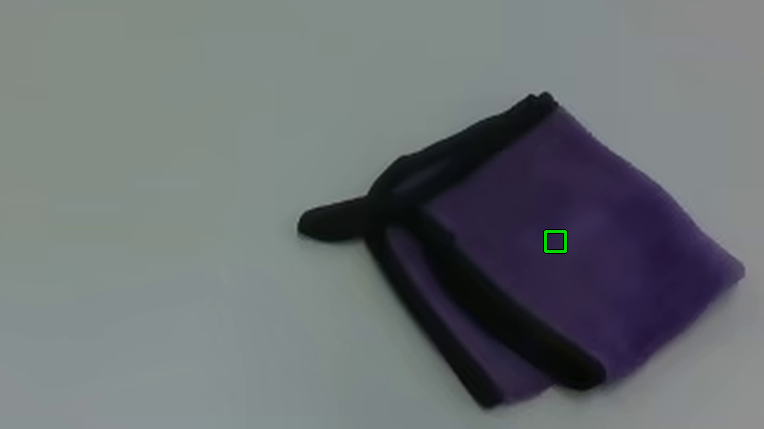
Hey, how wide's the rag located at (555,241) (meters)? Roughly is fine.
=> 0.12
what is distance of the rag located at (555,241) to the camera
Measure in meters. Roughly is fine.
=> 0.55
